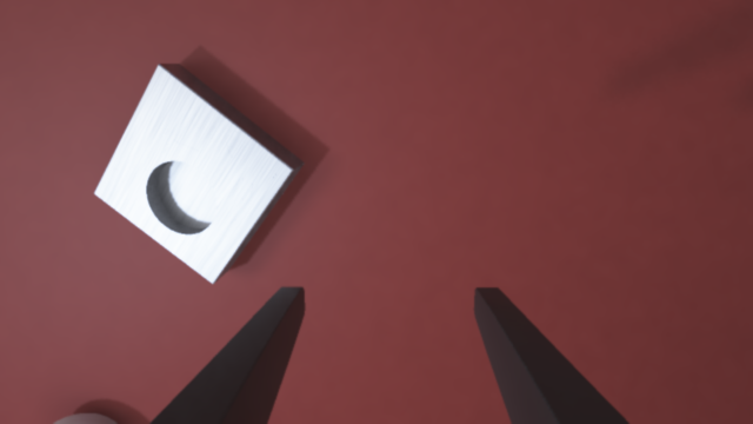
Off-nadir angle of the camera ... 21°
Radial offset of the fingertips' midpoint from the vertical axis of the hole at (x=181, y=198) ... 4.4 inches
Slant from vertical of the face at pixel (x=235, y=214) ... 90°
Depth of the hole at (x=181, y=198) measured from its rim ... 0.4 inches
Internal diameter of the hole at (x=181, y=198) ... 1.4 inches
